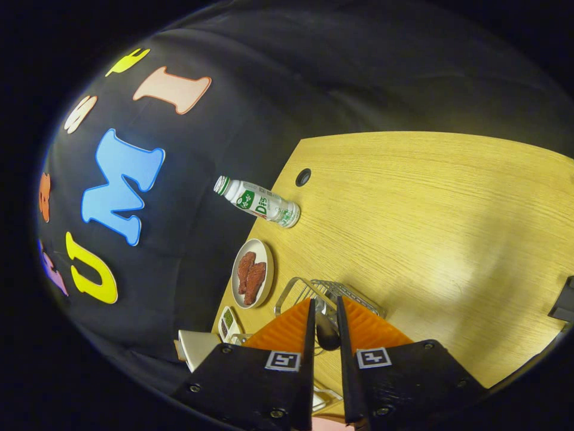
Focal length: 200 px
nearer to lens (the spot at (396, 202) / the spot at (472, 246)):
The spot at (472, 246).
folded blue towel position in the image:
Not in frame.
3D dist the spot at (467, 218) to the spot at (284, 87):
27.6 inches.
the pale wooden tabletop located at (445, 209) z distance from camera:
7.4 inches.
